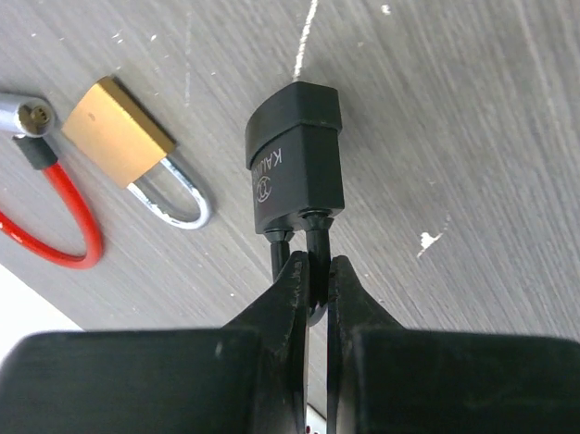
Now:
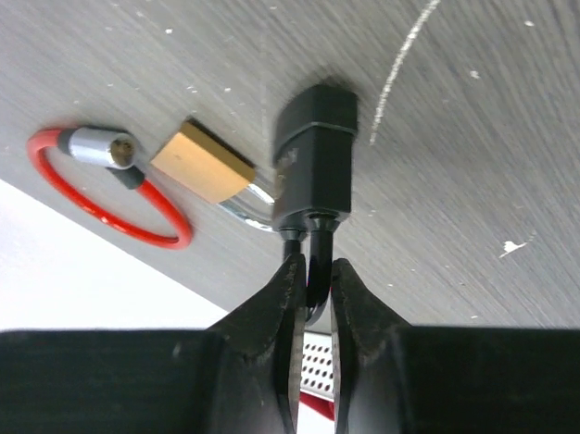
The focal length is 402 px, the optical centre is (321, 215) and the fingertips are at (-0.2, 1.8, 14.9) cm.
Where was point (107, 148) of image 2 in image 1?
[17, 110]
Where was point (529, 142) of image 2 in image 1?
[438, 95]
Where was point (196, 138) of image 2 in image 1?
[115, 94]
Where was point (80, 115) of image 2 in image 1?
out of view
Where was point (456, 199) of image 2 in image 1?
[372, 175]
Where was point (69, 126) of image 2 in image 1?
out of view
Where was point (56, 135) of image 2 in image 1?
out of view
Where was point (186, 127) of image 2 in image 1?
[106, 82]
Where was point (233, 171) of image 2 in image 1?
[150, 139]
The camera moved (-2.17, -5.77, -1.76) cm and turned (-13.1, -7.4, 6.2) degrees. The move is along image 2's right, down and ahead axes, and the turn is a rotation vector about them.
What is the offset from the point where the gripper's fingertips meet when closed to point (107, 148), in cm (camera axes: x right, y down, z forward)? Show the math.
In image 1: (17, 110)
Lens distortion: small
Corrected for the turn = (17, 110) rotated by (13.1, 7.4, -6.2) degrees = (59, 50)
Parallax in y = 50 − 148 = -98 px
Pixels from centre = 50 − 215 = -165 px
Depth = (focal length × move down − pixels from centre × move ahead) / parallax = (402 × (-5.77) − (-165) × (-1.76)) / (-98) = (-2319.54 − 290.4) / (-98) = -2609.94 / (-98) = 26.6 cm
Right of the camera = (x − centre x) × depth / focal length = (107 − 321) × 26.6 / 402 = -14.2 cm
Down from the camera = (y − centre y) × depth / focal length = (148 − 215) × 26.6 / 402 = -4.4 cm
Offset = (right, down, depth) − fingertips = (-14.2, -4.4, 26.6) − (-0.2, 1.8, 14.9) = (-14.0, -6.2, 11.7) cm
Between the fingers? no
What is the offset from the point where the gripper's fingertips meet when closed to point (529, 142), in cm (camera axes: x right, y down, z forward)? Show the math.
In image 1: (438, 95)
Lens distortion: small
Corrected for the turn = (438, 95) rotated by (13.1, 7.4, -6.2) degrees = (492, -41)
Parallax in y = -41 − 142 = -183 px
Pixels from centre = -41 − 215 = -256 px
Depth = (focal length × move down − pixels from centre × move ahead) / parallax = (402 × (-5.77) − (-256) × (-1.76)) / (-183) = (-2319.54 − 450.56) / (-183) = -2770.1 / (-183) = 15.1 cm
Right of the camera = (x − centre x) × depth / focal length = (529 − 321) × 15.1 / 402 = 7.8 cm
Down from the camera = (y − centre y) × depth / focal length = (142 − 215) × 15.1 / 402 = -2.7 cm
Offset = (right, down, depth) − fingertips = (7.8, -2.7, 15.1) − (-0.2, 1.8, 14.9) = (8.0, -4.5, 0.2) cm
Between the fingers? no
